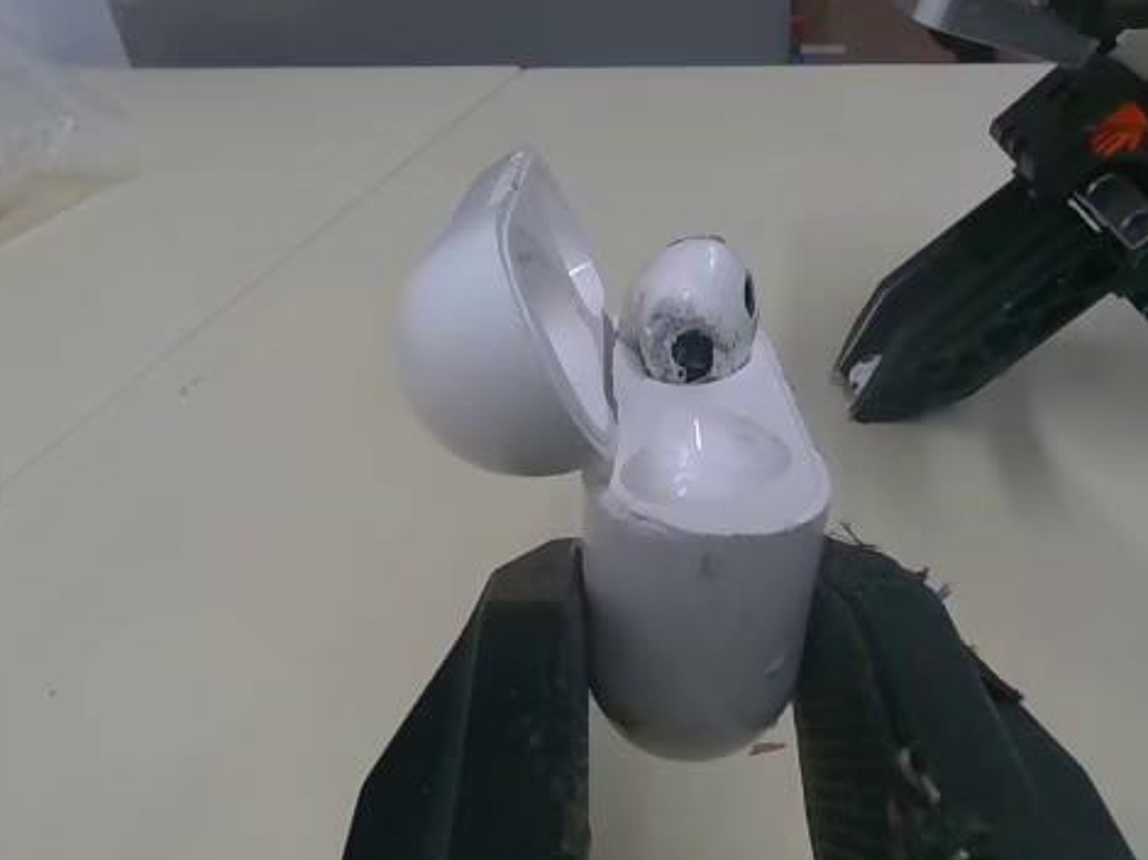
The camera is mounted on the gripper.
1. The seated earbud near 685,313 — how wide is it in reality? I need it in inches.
0.5 inches
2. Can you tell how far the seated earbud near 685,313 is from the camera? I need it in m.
0.084 metres
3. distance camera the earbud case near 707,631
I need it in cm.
7.8 centimetres
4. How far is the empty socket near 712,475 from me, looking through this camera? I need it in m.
0.077 metres
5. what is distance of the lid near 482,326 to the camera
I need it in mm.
72 millimetres
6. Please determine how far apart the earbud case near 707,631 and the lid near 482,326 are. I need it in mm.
30 millimetres
